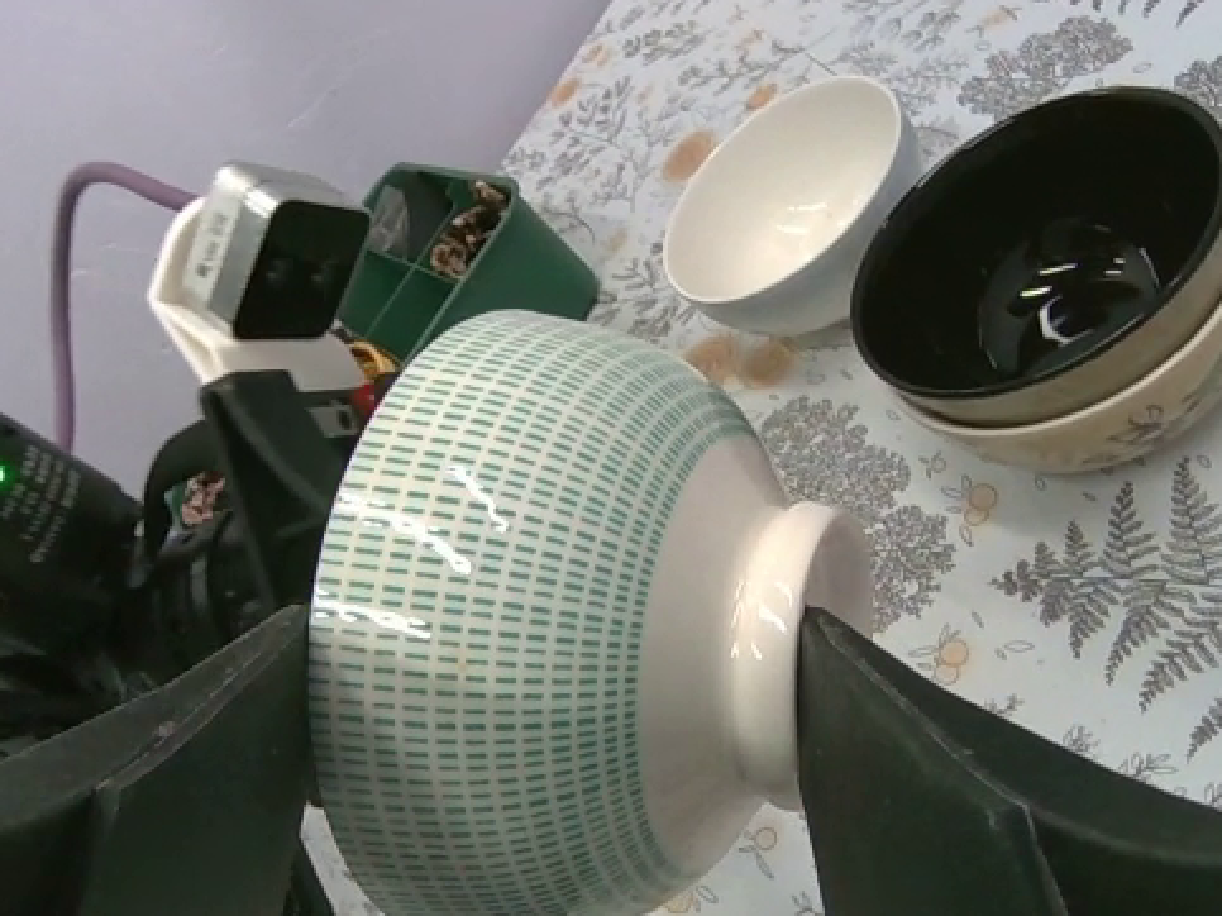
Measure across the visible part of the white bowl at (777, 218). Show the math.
Real size ≈ 12.0 cm
Edge pixels: (729, 324), (857, 77)
Apparent size = sqrt((857 - 729)^2 + (324 - 77)^2) = 278 px
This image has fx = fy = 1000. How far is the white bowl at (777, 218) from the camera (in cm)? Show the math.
Depth = focal length * real size / apparent size = 1000 * 12.0 / 278 = 43.2 cm
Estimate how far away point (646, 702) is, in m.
0.129
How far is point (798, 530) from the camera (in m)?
0.143
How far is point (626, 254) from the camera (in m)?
0.608
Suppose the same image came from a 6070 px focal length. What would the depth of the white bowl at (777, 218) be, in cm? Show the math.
Depth = focal length * real size / apparent size = 6070 * 12.0 / 278 = 262.0 cm
